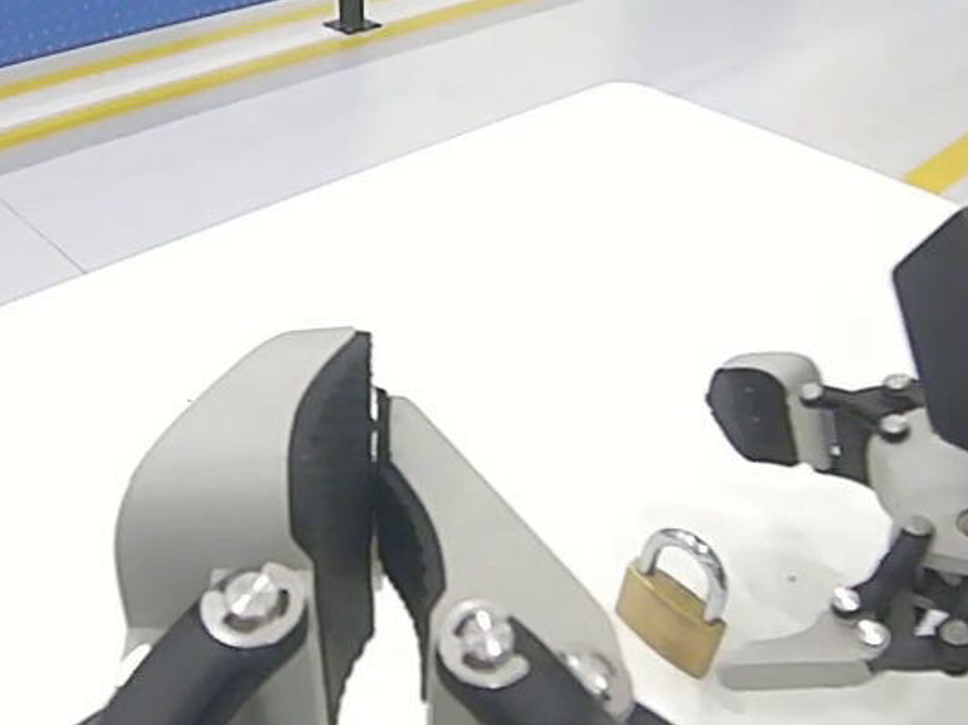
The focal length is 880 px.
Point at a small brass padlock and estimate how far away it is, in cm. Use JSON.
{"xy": [682, 623], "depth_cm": 35.4}
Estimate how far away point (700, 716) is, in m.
0.35
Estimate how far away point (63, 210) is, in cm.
185.5
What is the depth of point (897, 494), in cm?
29.7
